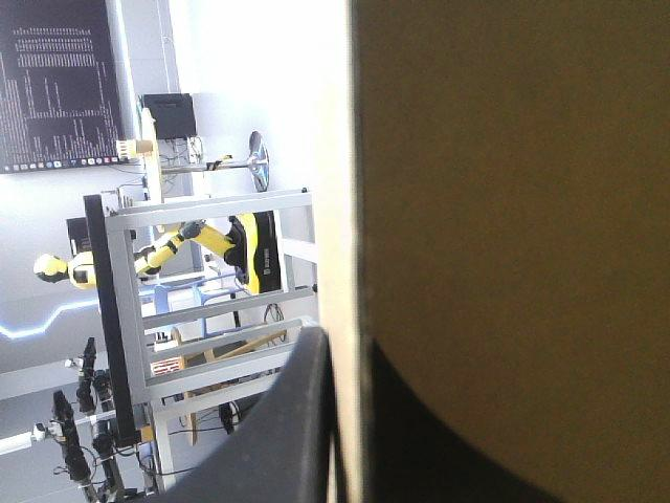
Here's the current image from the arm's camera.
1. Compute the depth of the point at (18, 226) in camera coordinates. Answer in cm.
423.3 cm
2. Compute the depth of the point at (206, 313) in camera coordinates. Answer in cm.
243.0 cm
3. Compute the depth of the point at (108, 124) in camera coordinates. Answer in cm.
450.1 cm
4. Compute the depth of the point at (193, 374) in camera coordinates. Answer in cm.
161.8 cm
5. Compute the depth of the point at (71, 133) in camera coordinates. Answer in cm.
441.5 cm
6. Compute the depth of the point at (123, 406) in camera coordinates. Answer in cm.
152.4 cm
